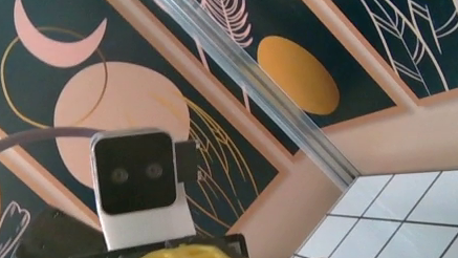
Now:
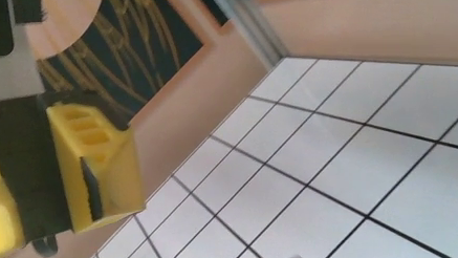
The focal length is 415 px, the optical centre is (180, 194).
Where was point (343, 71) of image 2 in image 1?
[424, 182]
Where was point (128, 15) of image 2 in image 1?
[210, 152]
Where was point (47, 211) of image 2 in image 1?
moved
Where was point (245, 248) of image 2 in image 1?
out of view
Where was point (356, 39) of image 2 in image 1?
[431, 152]
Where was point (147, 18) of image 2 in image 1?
[226, 154]
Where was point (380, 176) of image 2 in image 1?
out of view
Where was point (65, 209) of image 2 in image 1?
moved
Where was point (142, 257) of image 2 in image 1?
out of view
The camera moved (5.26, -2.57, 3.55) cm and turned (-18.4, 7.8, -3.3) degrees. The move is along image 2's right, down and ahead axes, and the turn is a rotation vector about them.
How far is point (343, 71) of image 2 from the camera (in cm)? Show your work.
Same point in image 1: (424, 182)
Lens distortion: small
Corrected for the turn = (424, 182) rotated by (18.4, -7.8, 3.3) degrees = (368, 61)
Parallax in x = 368 − 343 = 25 px
Pixels from centre = 368 − 180 = 188 px
Depth = (focal length × move right − pixels from centre × move ahead) ÷ parallax = (415 × 5.26 − 188 × 3.55) ÷ 25 = (2182.9 − 667.4) ÷ 25 = 1515.5 ÷ 25 = 60.6 cm
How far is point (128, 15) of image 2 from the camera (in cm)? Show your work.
Same point in image 1: (210, 152)
Lens distortion: small
Corrected for the turn = (210, 152) rotated by (18.4, -7.8, 3.3) degrees = (160, 8)
Parallax in x = 160 − 128 = 32 px
Pixels from centre = 160 − 180 = -20 px
Depth = (focal length × move right − pixels from centre × move ahead) ÷ parallax = (415 × 5.26 − (-20) × 3.55) ÷ 32 = (2182.9 − (-71)) ÷ 32 = 2253.9 ÷ 32 = 70.4 cm
